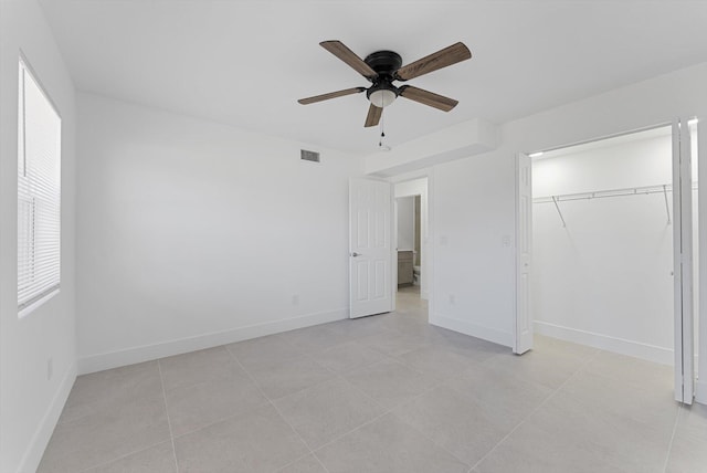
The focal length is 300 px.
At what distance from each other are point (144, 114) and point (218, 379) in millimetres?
2680

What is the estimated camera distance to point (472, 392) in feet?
7.71

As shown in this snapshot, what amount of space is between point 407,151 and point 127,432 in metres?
3.91

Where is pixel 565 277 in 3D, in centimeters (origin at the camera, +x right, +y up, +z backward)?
(264, -52, -368)

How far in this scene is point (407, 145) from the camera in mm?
4051

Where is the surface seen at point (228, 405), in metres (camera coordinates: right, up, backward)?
(-0.93, -1.25, -2.18)

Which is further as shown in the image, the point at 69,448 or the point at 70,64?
the point at 70,64

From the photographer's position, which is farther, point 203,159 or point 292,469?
point 203,159

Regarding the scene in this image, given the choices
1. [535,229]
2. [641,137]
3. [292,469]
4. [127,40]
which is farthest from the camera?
[535,229]

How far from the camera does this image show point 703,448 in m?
1.74

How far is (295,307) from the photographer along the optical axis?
4004mm

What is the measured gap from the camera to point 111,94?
2.74 metres

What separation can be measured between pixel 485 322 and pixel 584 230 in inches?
63.8

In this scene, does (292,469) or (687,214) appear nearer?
(292,469)

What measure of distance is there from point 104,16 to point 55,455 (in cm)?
258

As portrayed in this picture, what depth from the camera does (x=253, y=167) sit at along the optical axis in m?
3.65

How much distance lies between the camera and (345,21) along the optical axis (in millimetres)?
1802

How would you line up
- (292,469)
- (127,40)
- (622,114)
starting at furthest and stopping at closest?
(622,114)
(127,40)
(292,469)

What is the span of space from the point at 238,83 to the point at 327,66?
33.3 inches

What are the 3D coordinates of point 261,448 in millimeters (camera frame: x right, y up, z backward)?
(-544, -1247, -1739)

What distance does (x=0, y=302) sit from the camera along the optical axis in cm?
125

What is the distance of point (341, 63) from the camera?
2217mm

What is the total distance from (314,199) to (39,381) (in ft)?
10.2
